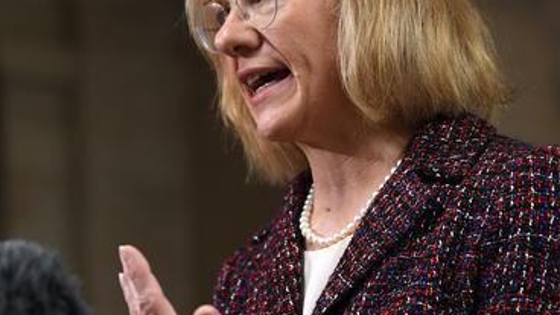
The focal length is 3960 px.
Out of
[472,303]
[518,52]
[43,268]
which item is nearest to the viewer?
[43,268]

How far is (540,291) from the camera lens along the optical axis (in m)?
5.11

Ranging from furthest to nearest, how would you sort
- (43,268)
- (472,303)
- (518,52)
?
(518,52), (472,303), (43,268)

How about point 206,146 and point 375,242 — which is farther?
point 206,146

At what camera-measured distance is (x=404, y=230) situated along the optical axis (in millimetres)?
5492

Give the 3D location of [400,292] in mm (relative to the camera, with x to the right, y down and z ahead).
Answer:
(163, 183, 5356)

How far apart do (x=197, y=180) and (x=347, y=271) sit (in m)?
13.5

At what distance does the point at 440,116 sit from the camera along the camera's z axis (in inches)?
232

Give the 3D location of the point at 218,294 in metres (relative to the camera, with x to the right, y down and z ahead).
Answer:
(-0.10, 0.22, 6.26)

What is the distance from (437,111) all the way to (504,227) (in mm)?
595

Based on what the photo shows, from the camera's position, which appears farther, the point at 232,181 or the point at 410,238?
the point at 232,181

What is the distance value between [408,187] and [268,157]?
871 millimetres

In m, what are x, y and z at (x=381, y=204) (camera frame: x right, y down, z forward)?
(0.14, 0.07, 5.67)

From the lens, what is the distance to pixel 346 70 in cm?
579

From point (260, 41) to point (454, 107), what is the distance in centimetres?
32

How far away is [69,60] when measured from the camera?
1846 cm

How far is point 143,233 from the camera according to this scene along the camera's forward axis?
18556mm

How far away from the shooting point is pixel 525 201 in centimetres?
530

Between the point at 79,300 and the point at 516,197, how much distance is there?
2.10 meters

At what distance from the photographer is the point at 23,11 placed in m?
18.4

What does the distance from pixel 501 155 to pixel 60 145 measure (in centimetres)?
1293

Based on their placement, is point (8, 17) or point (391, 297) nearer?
point (391, 297)

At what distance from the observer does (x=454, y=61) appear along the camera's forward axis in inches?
230
